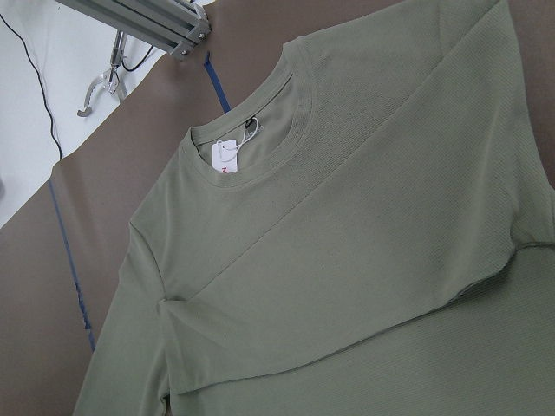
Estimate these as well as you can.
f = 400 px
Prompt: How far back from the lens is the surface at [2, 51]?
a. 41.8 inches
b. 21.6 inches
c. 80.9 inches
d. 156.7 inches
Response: a.

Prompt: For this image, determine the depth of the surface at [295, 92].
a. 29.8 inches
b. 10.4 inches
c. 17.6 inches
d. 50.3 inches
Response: c.

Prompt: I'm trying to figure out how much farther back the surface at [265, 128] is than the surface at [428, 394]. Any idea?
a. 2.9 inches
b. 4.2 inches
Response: b.

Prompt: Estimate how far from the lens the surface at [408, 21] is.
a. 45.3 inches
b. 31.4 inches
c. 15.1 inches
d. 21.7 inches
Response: c.

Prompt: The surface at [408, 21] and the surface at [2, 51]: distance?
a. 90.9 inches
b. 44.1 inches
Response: b.

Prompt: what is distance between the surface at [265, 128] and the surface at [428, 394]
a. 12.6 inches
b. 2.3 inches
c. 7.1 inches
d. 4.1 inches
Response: a.

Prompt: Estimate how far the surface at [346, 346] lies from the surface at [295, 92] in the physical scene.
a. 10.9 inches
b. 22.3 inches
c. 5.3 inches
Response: a.

